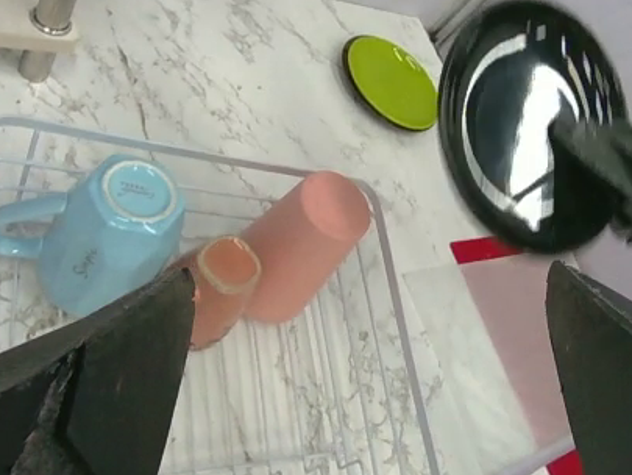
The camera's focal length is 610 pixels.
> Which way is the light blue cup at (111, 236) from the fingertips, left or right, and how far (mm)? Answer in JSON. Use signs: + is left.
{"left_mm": 159}
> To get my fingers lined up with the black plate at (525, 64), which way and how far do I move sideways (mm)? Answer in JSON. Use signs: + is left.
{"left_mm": -89}
